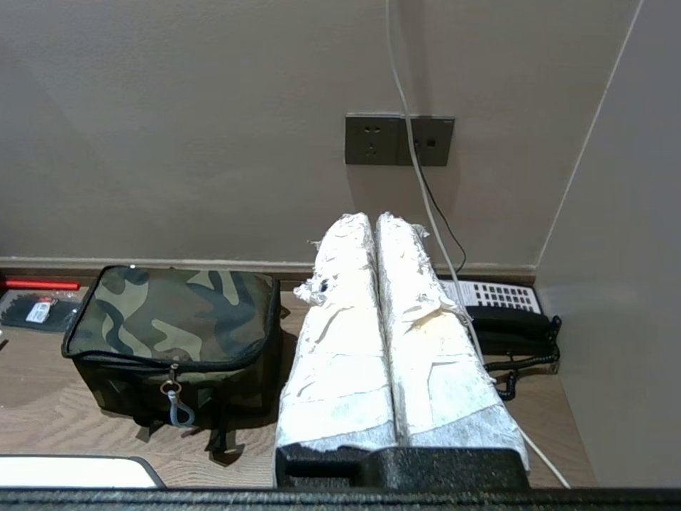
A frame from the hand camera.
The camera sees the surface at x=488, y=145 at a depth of 78.7 centimeters.
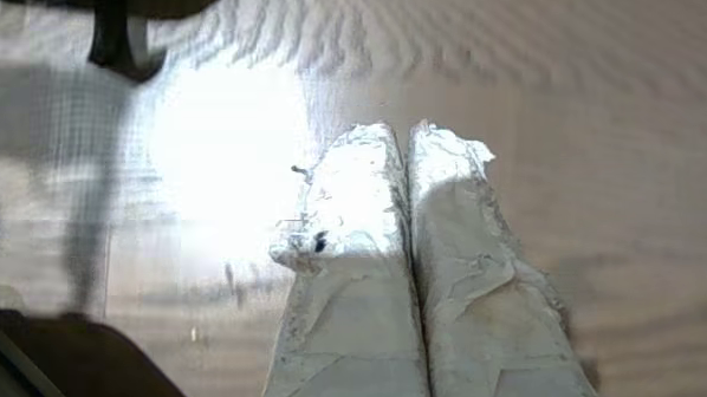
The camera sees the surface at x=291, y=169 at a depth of 63.8 centimeters.
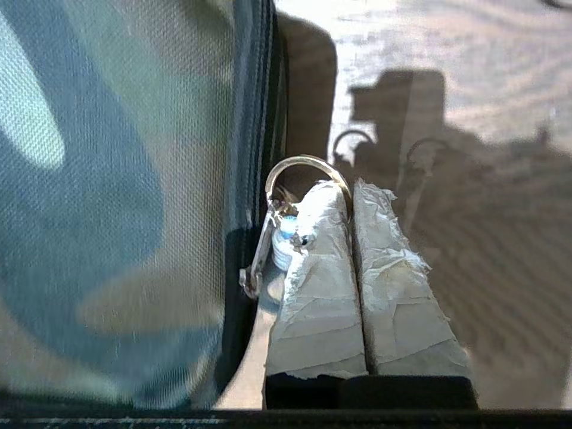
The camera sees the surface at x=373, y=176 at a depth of 31.2 centimeters.
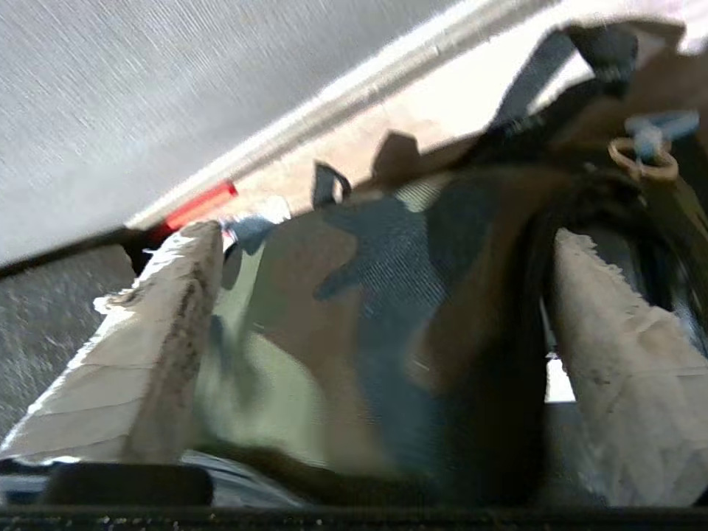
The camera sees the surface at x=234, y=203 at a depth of 64.6 centimeters.
